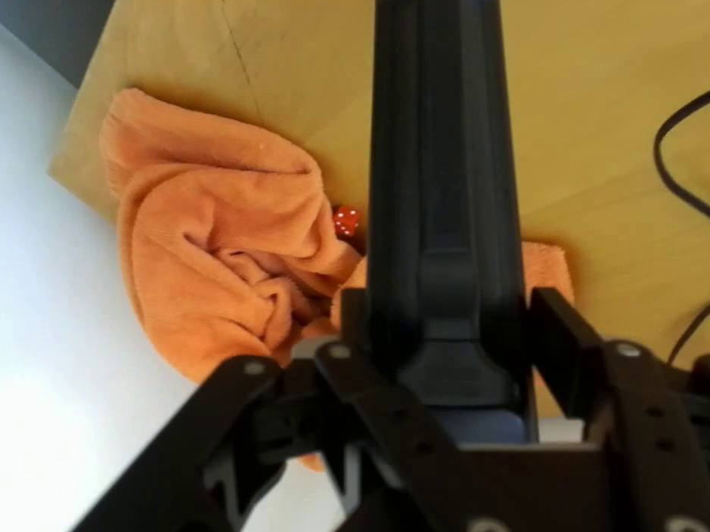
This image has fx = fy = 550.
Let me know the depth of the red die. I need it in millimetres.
around 407 millimetres
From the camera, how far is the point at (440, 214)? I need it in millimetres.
around 153 millimetres
